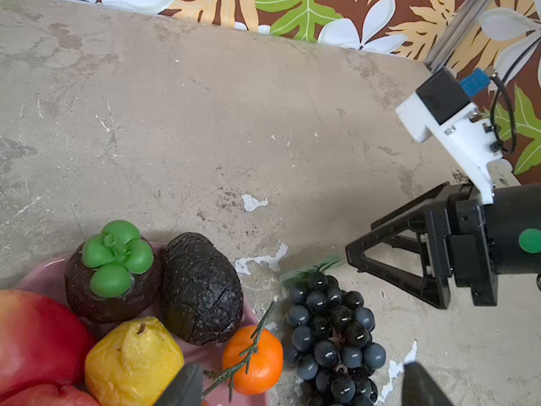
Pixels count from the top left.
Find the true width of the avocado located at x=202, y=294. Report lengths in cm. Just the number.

5.5

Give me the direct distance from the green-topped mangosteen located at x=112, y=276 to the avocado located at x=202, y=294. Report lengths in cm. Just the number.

5.7

